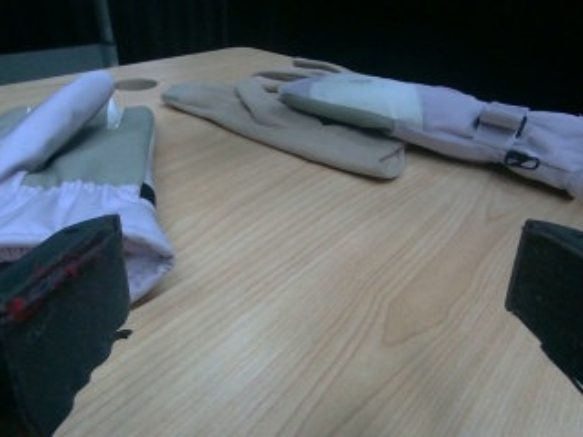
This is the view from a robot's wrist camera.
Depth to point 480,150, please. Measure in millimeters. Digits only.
290

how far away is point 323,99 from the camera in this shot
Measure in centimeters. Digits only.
32.0

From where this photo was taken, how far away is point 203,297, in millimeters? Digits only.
178

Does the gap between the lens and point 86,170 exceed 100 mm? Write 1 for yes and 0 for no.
1

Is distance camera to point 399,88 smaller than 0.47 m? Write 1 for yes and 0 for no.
1

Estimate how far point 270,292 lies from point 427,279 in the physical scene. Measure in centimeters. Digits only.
7.8

